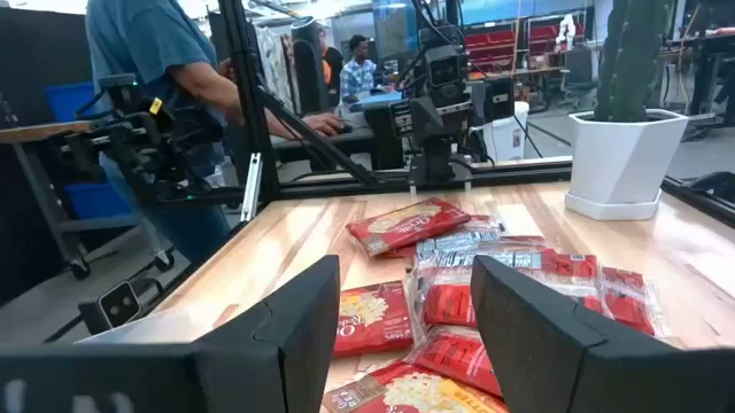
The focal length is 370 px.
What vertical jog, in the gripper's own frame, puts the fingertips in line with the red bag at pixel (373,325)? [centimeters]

down: 17.4 centimetres

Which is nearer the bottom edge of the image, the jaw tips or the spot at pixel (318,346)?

the spot at pixel (318,346)

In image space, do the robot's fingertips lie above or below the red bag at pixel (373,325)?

above

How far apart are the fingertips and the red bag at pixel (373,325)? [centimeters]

26.3 centimetres

